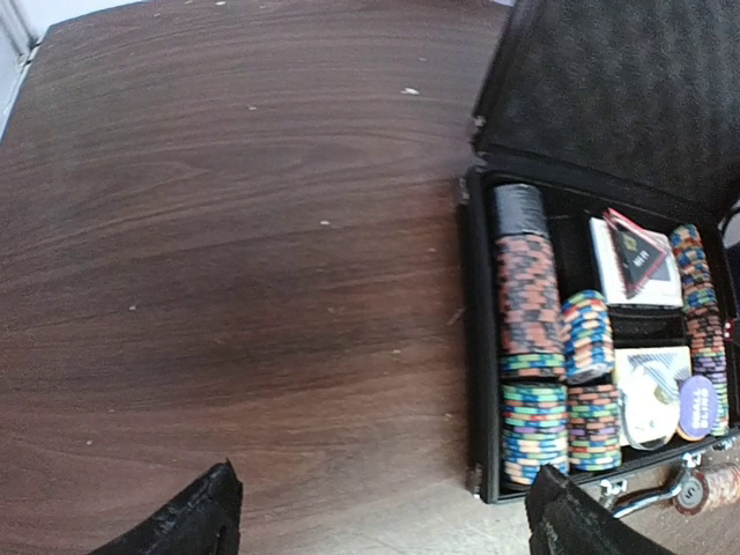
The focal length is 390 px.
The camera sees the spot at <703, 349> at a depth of 23.5 centimetres.
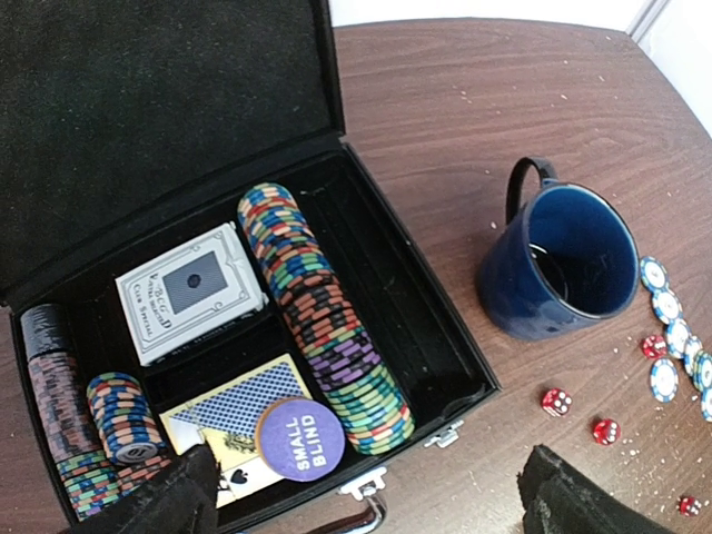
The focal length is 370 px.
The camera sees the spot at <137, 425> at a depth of 18.1 centimetres.
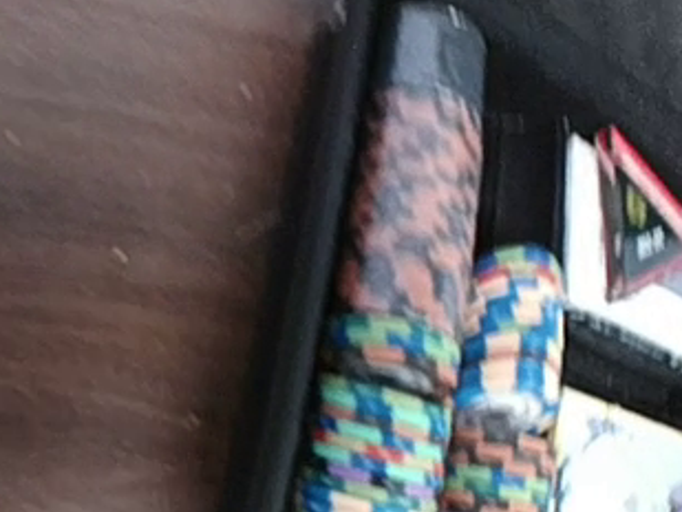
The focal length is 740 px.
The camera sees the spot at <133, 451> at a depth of 18.5 centimetres.
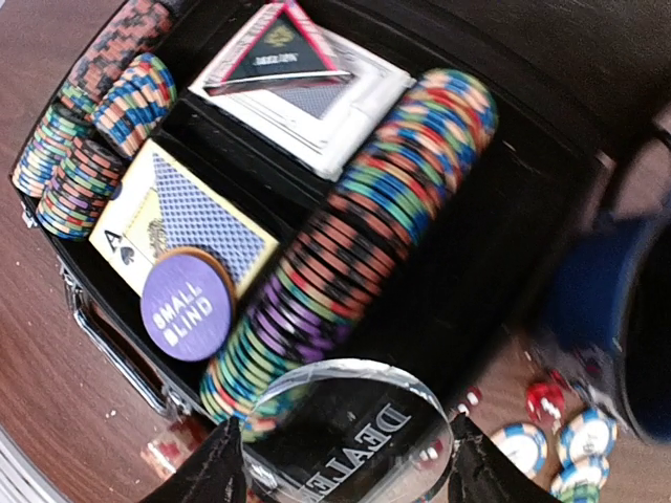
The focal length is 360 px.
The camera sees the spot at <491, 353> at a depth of 13.2 centimetres.
